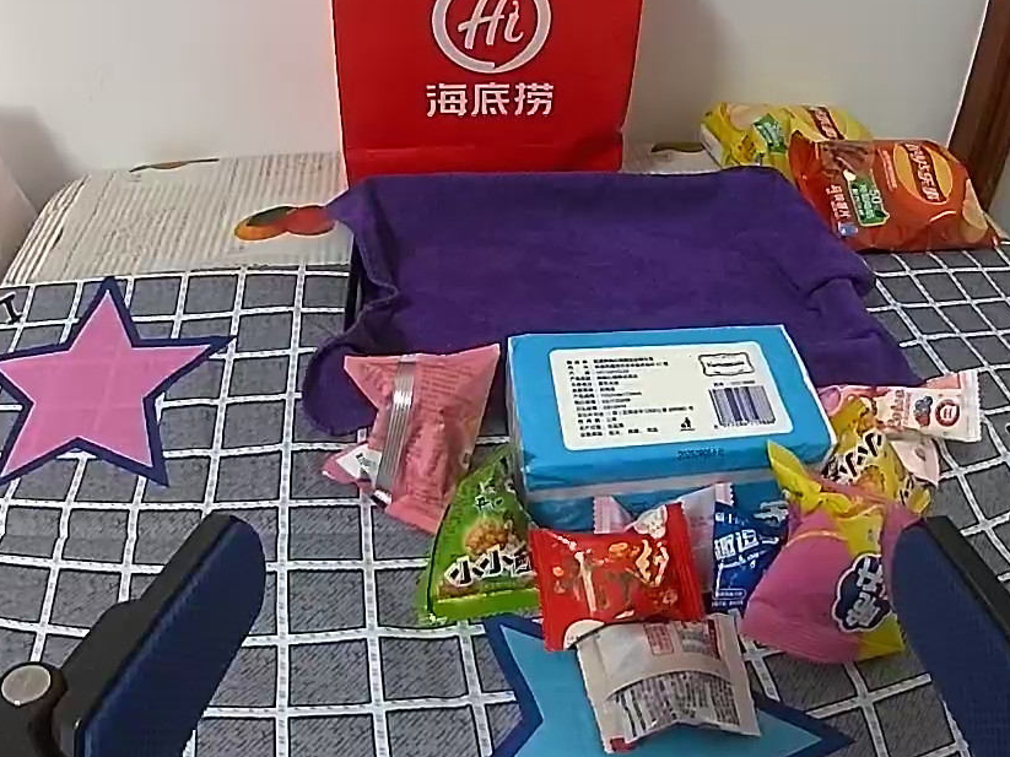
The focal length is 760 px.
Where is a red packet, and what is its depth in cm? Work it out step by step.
Pixel: (612, 572)
Endpoints: (539, 591), (695, 561)
Span in the image = sqrt((695 - 539)^2 + (591 - 561)^2) = 159 px
True span: about 7.0 cm
Distance = focal length * true span / span in the image = 760 * 7.0 / 159 = 33.5 cm
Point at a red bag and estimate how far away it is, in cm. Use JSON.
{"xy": [492, 7], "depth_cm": 50.2}
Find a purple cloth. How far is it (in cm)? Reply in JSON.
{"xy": [594, 253], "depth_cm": 55.1}
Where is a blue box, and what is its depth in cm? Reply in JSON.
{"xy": [668, 412], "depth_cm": 36.0}
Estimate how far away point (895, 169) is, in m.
0.596
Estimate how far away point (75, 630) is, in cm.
27.6
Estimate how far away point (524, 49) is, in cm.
52.8
